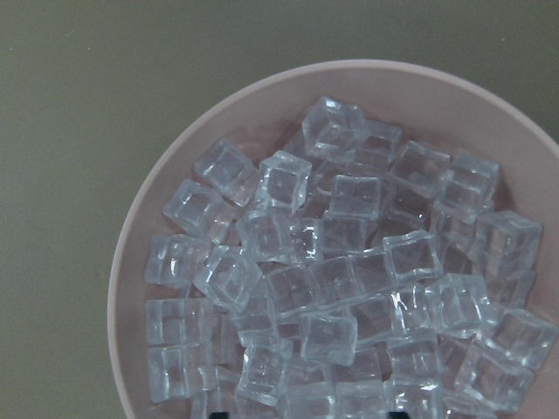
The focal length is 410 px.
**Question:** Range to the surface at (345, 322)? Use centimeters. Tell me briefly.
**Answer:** 19.9 centimeters, roughly.

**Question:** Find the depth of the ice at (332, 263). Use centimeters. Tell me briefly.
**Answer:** Depth: 21.1 centimeters.

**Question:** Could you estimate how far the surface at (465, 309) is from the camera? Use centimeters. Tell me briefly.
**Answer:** Close to 18.9 centimeters.

